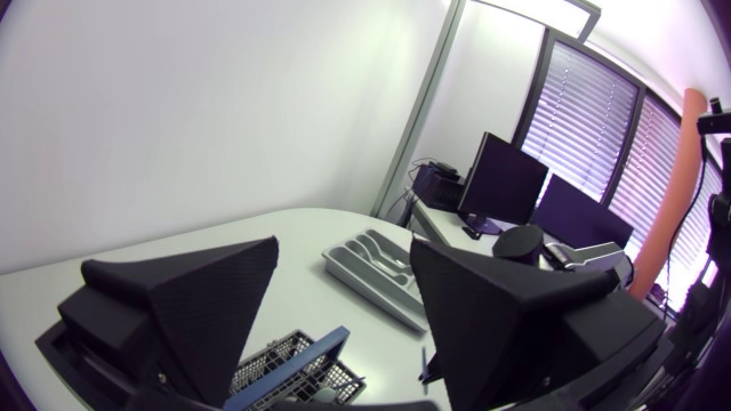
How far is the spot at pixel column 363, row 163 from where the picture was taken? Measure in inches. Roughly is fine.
52 in
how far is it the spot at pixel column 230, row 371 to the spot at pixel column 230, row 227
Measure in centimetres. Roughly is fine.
75 cm
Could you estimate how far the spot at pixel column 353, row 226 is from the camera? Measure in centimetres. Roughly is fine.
101 cm
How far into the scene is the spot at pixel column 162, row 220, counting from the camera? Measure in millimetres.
561 mm
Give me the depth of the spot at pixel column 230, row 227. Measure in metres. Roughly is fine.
0.73 m
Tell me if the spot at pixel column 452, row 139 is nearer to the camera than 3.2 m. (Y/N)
Y
